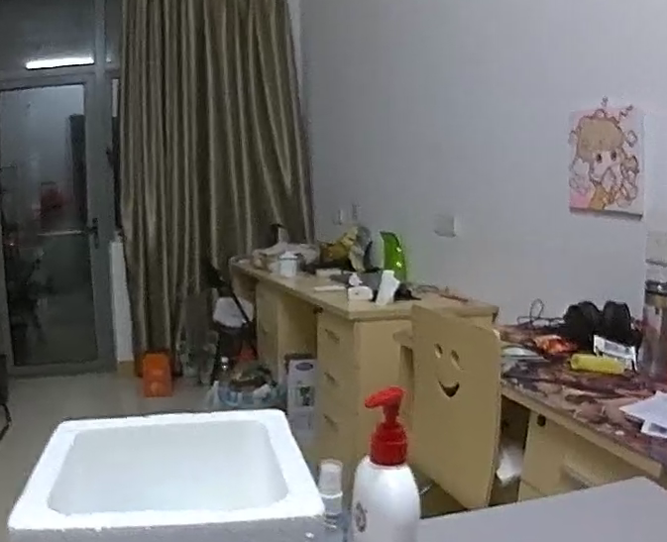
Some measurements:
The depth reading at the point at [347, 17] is 3.3m.
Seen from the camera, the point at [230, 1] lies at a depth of 3.8m.
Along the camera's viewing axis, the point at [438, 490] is 1.6m out.
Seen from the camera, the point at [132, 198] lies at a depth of 3.6m.
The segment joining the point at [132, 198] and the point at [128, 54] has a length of 1.0m.
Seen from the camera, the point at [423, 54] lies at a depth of 2.6m.
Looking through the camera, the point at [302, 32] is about 4.0m away.
